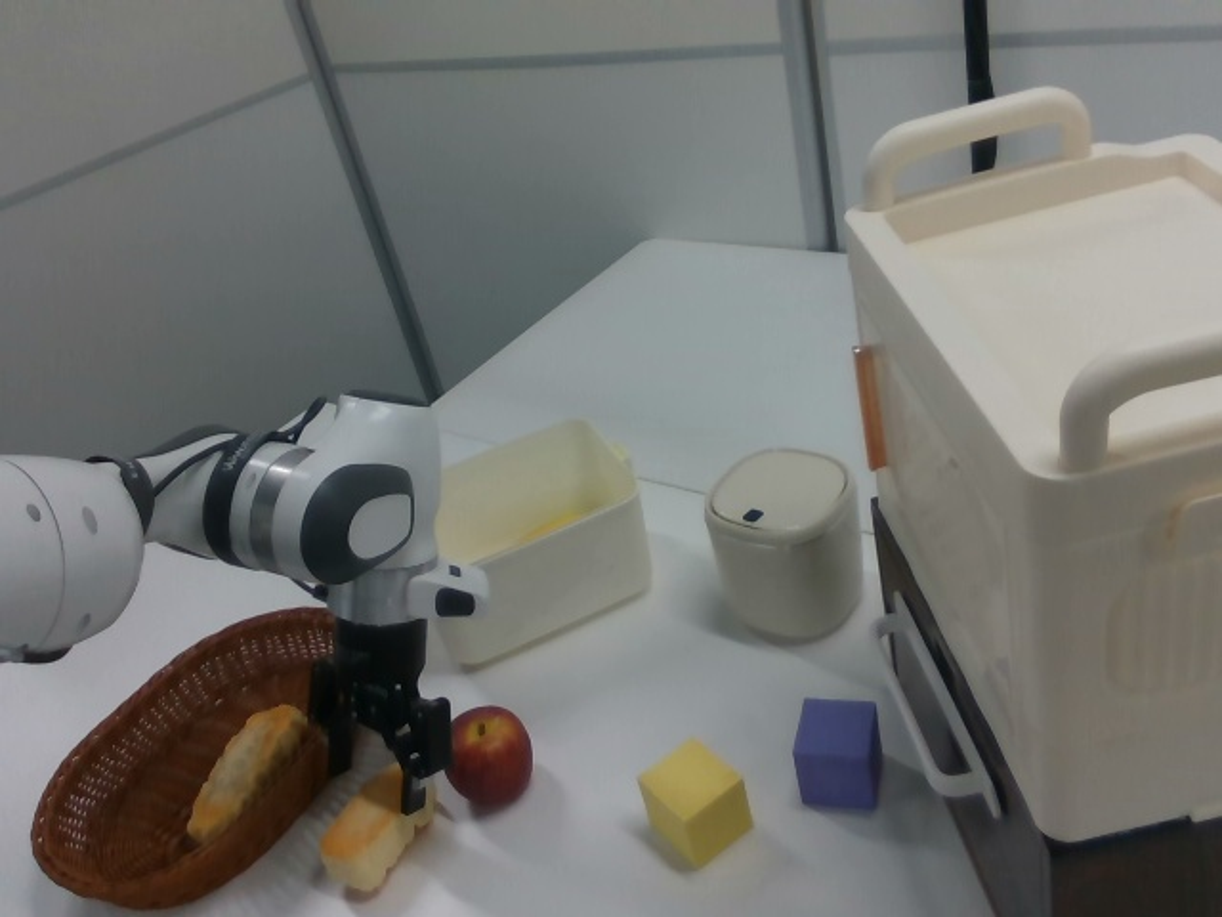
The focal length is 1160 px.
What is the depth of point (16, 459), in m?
0.61
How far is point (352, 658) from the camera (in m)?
0.93
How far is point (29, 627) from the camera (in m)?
0.58
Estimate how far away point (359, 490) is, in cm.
82.0
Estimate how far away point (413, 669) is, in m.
0.95
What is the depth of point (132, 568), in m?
0.64
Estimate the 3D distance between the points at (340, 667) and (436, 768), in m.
0.11
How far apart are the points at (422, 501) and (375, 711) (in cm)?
18.4
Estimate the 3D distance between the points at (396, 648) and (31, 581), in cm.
38.3
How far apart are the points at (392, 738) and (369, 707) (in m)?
0.03
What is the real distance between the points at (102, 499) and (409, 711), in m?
0.39
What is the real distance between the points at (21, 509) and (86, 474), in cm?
5.6
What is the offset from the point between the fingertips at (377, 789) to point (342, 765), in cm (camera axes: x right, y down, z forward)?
-3.5, -1.5, 2.3
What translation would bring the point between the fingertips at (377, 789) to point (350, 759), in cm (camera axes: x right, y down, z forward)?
-2.9, -1.9, 2.9
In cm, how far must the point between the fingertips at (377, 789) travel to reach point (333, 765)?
4.7
